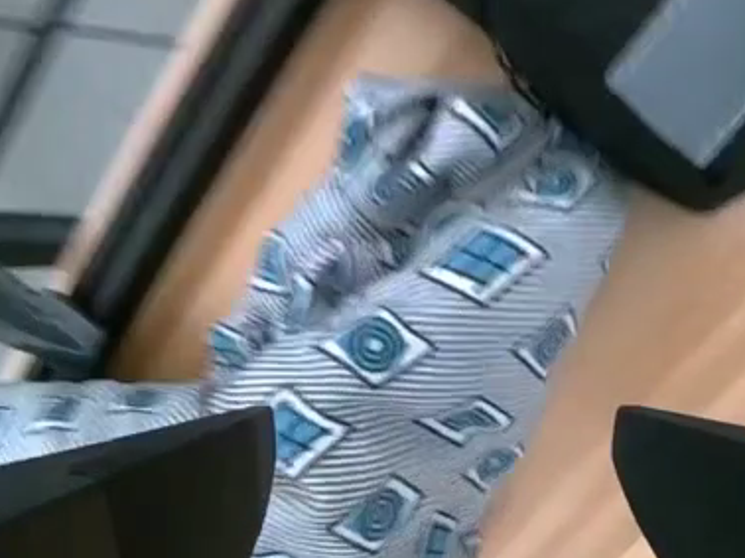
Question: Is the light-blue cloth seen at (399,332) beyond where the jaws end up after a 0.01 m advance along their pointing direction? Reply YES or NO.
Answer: YES

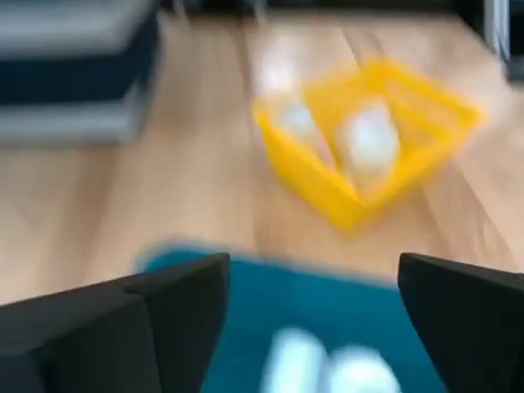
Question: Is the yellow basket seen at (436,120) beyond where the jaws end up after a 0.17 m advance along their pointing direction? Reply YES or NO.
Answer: YES

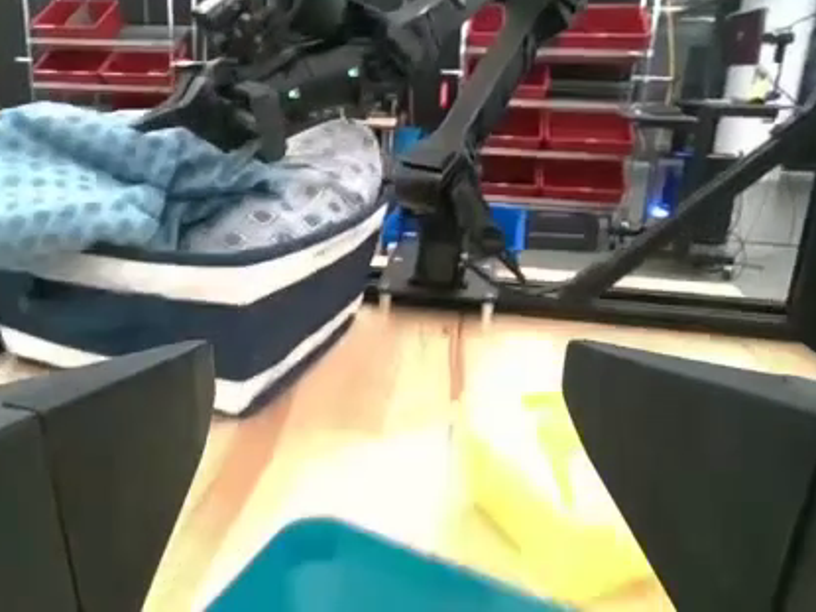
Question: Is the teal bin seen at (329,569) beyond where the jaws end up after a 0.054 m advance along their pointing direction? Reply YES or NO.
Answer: YES

